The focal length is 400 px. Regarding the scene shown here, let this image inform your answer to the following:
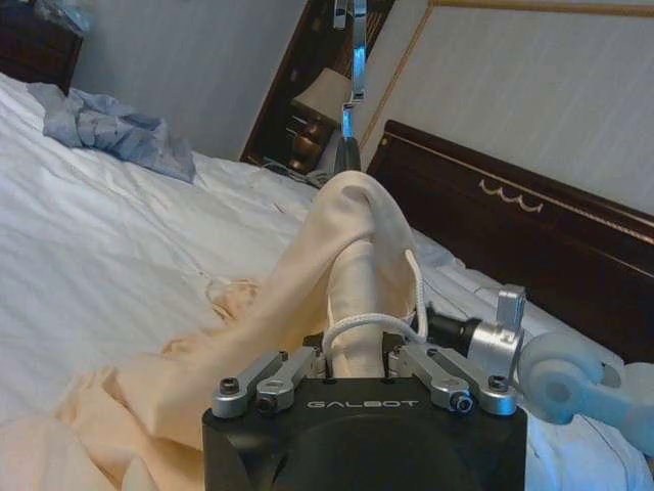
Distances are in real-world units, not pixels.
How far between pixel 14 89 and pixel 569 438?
5.599ft

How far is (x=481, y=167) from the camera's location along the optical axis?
2.056 m

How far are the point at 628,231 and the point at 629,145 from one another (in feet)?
1.247

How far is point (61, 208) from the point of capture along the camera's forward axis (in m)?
0.663

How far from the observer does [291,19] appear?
3638 millimetres

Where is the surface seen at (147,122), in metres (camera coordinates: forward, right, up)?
(1.269, -0.576, 0.409)

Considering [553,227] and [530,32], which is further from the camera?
[530,32]

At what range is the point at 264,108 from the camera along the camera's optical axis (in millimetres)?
3810

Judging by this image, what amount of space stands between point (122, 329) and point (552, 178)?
188.6cm

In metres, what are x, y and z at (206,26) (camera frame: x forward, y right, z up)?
(3.302, -1.011, 1.861)

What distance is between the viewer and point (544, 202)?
5.943ft

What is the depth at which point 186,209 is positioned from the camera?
943mm

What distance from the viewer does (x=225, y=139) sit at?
3827 millimetres

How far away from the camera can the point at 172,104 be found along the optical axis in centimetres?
343.9

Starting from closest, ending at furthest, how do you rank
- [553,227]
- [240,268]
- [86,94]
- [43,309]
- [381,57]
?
1. [43,309]
2. [240,268]
3. [86,94]
4. [553,227]
5. [381,57]

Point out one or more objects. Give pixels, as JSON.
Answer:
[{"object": "hook", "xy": [358, 50]}, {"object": "fabric", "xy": [354, 257]}]

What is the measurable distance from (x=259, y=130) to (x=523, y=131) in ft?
8.270

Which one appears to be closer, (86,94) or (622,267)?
(86,94)
